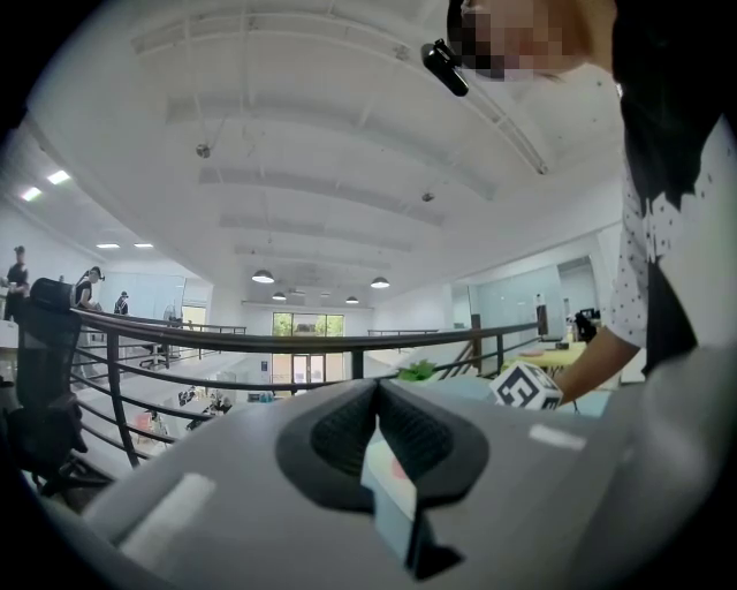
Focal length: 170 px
Along the viewing direction, how far away is point column 235, row 157 (feet)? Digits only. -> 6.6
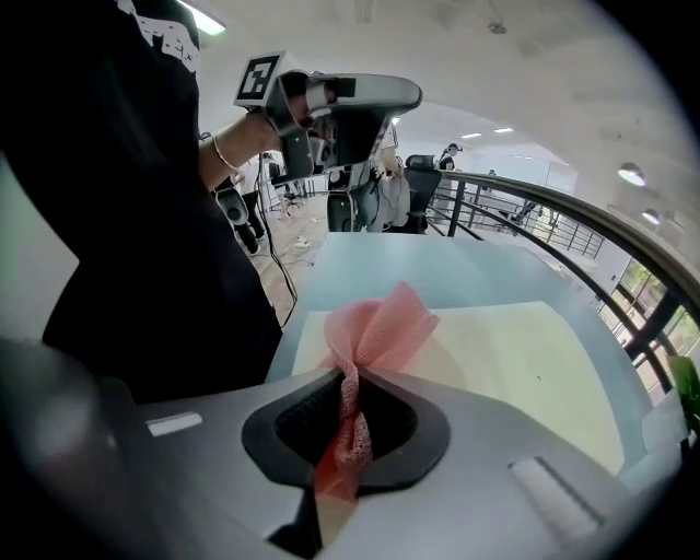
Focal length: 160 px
Along the viewing direction, how far away is point column 388, row 247 (feet)? Digits only. -> 1.4
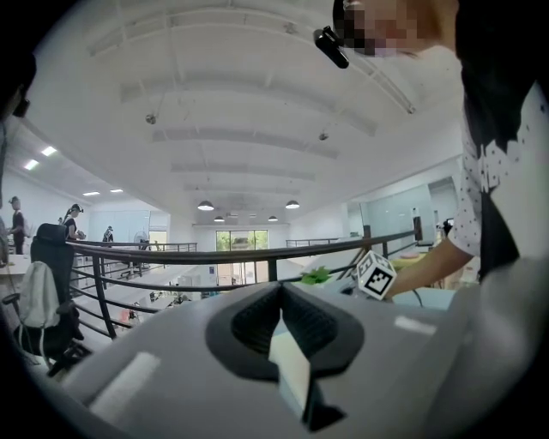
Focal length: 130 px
Along the viewing direction, how far away is point column 299, row 234 (feet)? Digits only. -> 21.8
